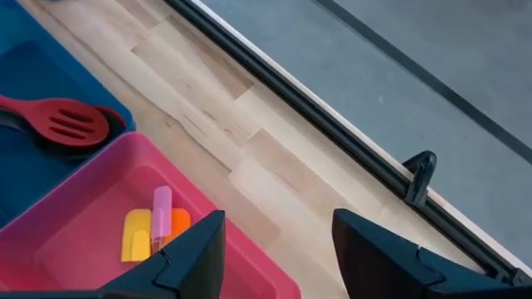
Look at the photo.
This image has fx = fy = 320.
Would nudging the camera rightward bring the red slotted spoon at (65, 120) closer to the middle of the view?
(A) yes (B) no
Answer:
B
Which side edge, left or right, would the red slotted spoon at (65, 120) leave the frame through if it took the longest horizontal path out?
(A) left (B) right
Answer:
B
